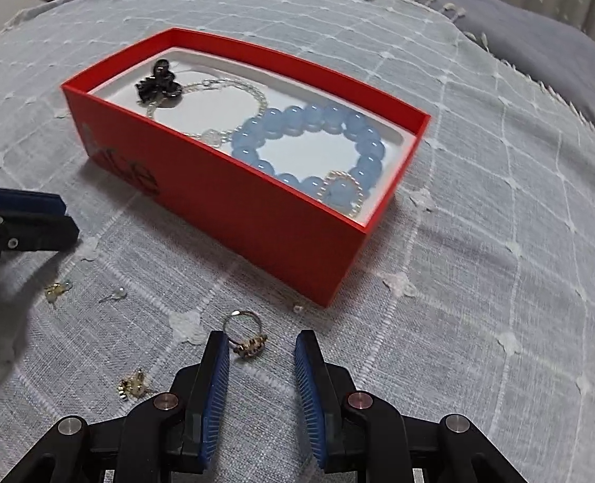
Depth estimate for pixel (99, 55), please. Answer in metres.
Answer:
0.27 metres
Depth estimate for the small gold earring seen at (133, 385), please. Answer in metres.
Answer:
0.11 metres
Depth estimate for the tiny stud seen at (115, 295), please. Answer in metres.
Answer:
0.13 metres
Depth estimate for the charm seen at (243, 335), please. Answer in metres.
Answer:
0.13 metres
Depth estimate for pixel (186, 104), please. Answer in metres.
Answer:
0.16 metres
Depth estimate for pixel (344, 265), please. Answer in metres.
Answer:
0.11 metres
